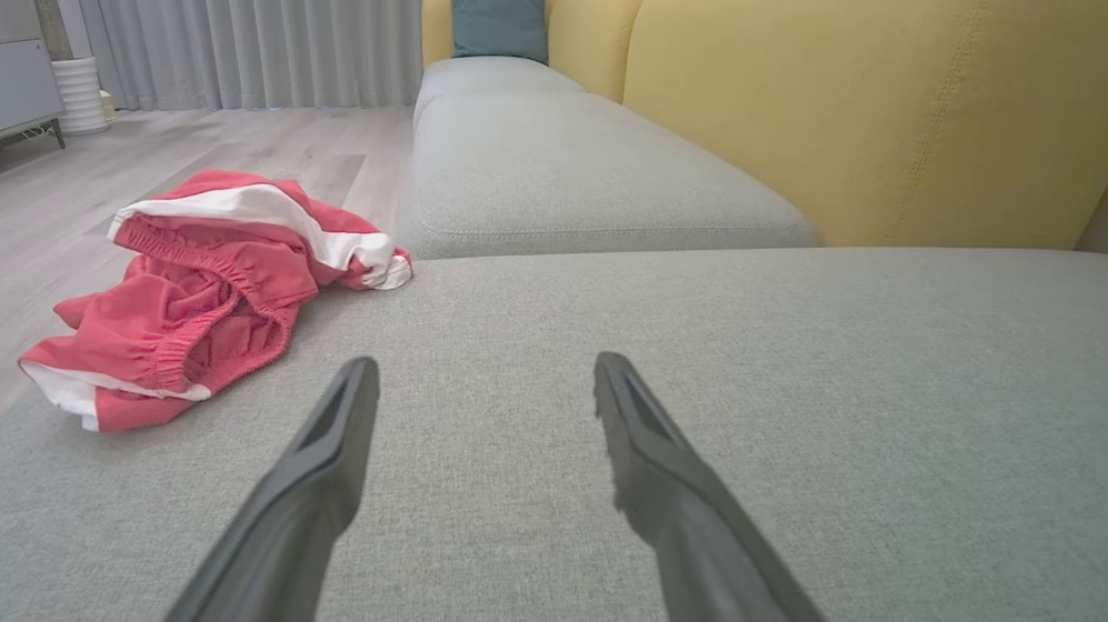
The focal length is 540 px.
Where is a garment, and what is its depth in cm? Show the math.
Pixel: (243, 247)
Endpoints: (33, 380), (331, 206)
Apparent size = sqrt((331 - 33)**2 + (380 - 206)**2) = 345 px
Actual size ~ 22.5 cm
Depth = focal length * actual size / apparent size = 540 * 22.5 / 345 = 35.2 cm
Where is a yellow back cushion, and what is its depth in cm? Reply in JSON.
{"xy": [915, 74], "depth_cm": 60.0}
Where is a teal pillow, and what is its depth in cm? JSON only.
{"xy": [500, 24], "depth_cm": 252.5}
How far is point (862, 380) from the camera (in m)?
0.313
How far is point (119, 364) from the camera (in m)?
0.286
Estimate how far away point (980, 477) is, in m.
0.252
